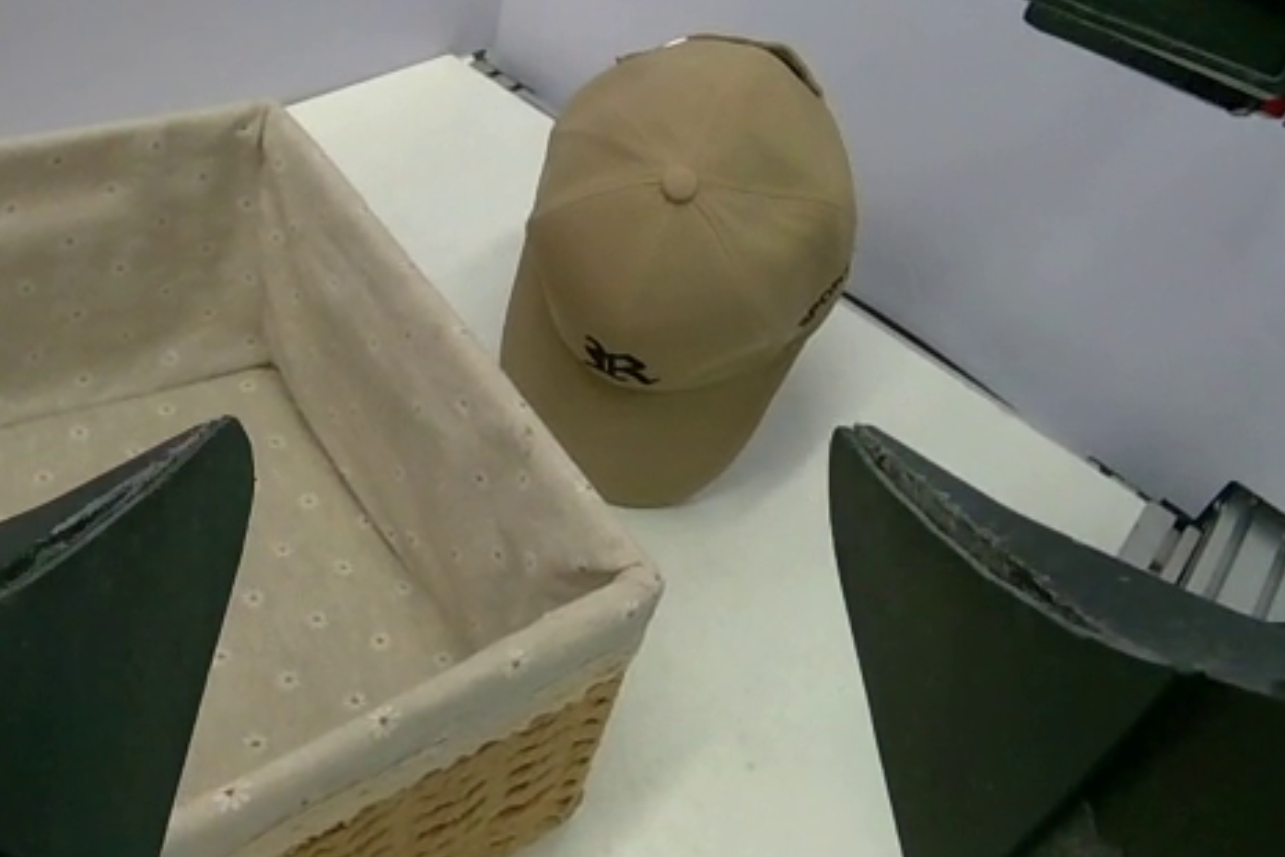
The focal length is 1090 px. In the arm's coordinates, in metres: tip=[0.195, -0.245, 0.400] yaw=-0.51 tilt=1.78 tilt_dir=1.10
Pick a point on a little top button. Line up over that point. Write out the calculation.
Little top button: pixel (681, 181)
Where the gripper would land: below the picture
Offset right in the picture ~ 0.081 m
Offset up in the picture ~ 0.340 m
Picture right, in the arm's axes = (cos(yaw), sin(yaw)) = (cos(-0.51), sin(-0.51)) = (0.873, -0.488)
Picture up, in the arm's axes = (-sin(yaw), cos(yaw)) = (0.488, 0.873)
Move = offset right * picture right + offset up * picture up = 0.081 * (0.873, -0.488) + 0.340 * (0.488, 0.873) = (0.237, 0.257) m
Goal = tip + move = (0.195, -0.245) + (0.237, 0.257) = (0.432, 0.012) m
Distance to move = sqrt(0.237**2 + 0.257**2) = 0.350 m
Already lined up (within 0.02 m)? 0.350 >= 0.02, so no
